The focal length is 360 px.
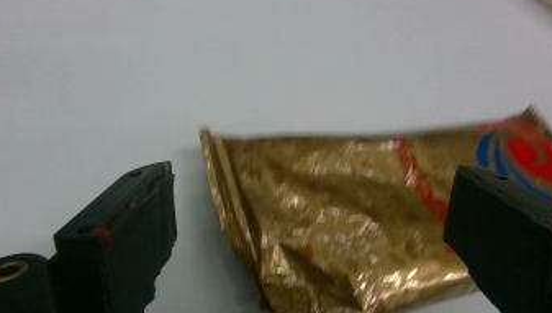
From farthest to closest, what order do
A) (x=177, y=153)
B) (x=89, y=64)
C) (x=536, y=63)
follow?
(x=536, y=63) → (x=89, y=64) → (x=177, y=153)

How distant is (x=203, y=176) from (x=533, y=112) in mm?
191

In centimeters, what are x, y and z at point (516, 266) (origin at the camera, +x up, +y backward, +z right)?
(-2.3, -7.3, 5.1)

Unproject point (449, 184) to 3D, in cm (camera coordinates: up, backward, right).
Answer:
(-1.2, -15.1, 7.4)

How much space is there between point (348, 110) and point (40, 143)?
0.508 ft

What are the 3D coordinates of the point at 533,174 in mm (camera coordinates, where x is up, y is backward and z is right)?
(-9, -166, 122)

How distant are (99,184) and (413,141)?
5.52 inches

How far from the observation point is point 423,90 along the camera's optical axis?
0.748 feet

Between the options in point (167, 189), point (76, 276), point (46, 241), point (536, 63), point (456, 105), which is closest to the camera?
point (76, 276)

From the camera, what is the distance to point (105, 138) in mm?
165

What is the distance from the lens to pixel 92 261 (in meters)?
0.063

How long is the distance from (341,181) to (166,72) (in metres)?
0.117

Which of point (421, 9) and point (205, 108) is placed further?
point (421, 9)

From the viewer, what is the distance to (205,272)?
13.6 centimetres

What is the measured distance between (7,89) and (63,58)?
3.2 centimetres

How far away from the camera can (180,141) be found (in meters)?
0.171

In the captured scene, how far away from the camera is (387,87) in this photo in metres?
0.224

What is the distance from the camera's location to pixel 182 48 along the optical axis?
212 mm

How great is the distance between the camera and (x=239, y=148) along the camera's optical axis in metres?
0.144

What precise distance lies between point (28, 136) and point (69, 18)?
0.293 ft

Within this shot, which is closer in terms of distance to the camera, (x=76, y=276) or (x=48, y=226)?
(x=76, y=276)

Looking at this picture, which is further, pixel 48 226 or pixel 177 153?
pixel 177 153

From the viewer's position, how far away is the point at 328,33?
0.812 feet
